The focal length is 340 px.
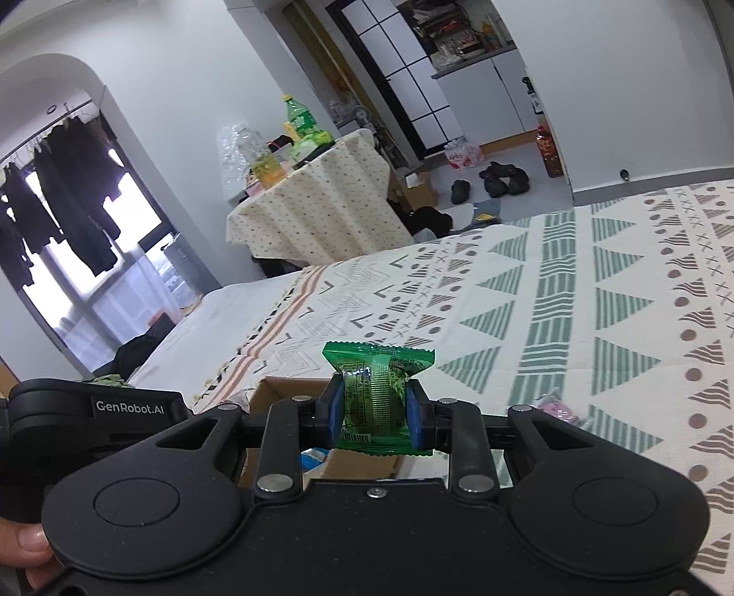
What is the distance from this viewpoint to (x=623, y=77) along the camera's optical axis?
31.75 inches

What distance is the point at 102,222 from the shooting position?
1558 mm

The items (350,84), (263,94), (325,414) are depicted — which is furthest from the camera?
(350,84)

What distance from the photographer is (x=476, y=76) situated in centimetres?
199.5

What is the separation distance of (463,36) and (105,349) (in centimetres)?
374.8

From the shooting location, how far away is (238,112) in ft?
5.202

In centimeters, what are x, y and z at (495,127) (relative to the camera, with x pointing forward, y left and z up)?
(223.4, -89.3, 130.2)

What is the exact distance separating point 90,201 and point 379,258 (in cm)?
195.8

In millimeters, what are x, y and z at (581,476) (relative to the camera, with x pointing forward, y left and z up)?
(52, -40, -35)

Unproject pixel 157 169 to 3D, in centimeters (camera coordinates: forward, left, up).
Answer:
(137.8, 110.6, 66.0)

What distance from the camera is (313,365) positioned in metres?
0.521

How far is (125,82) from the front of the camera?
112.6 cm

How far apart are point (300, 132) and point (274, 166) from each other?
20.0cm

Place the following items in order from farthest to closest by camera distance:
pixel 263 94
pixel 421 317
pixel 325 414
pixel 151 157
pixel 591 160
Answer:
pixel 263 94
pixel 151 157
pixel 591 160
pixel 421 317
pixel 325 414

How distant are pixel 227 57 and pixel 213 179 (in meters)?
0.704

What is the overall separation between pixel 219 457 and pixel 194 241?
1.910 meters

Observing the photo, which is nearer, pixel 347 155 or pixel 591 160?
pixel 347 155

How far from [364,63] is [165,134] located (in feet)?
6.997

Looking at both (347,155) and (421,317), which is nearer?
(421,317)

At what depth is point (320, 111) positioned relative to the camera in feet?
5.418

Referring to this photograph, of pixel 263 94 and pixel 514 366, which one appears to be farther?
pixel 263 94

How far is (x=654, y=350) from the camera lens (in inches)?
9.18

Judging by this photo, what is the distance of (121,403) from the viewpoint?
11.1 cm
